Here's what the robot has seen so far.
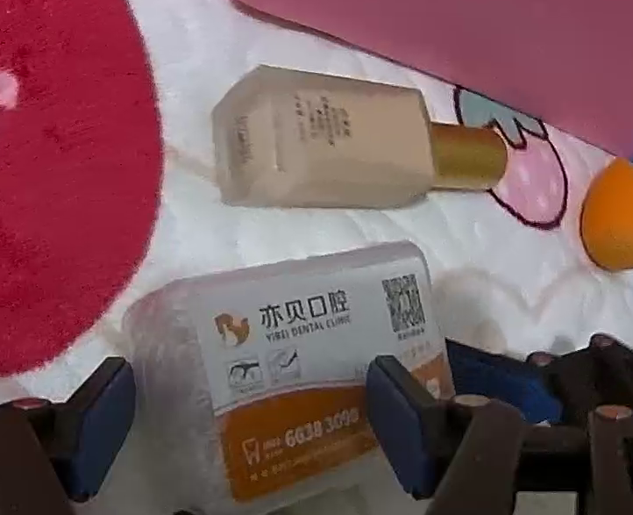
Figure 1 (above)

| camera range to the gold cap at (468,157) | 23 centimetres |
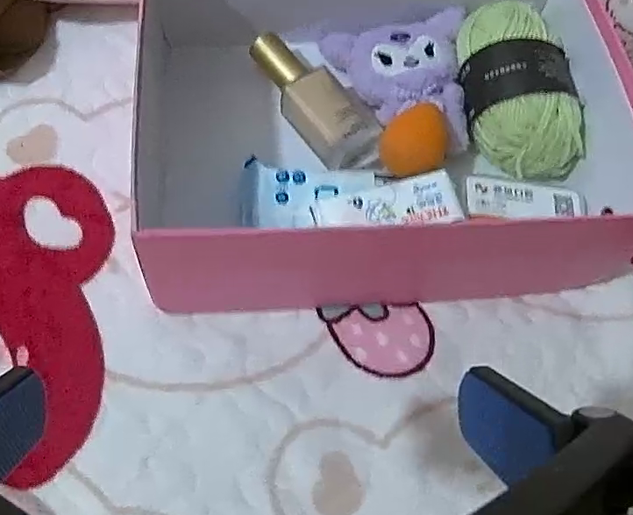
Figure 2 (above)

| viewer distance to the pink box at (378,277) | 35 centimetres |
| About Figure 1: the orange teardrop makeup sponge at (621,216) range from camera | 27 centimetres |
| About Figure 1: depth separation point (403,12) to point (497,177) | 4 centimetres |
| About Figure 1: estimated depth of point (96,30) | 18 centimetres |
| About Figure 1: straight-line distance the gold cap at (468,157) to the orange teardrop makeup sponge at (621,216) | 9 centimetres |
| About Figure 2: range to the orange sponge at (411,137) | 38 centimetres |
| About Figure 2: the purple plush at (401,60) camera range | 42 centimetres |
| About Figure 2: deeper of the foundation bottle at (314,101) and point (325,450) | the foundation bottle at (314,101) |
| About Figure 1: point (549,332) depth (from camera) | 25 centimetres |
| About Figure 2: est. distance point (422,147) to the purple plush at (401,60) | 8 centimetres |
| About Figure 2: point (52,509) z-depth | 31 centimetres |
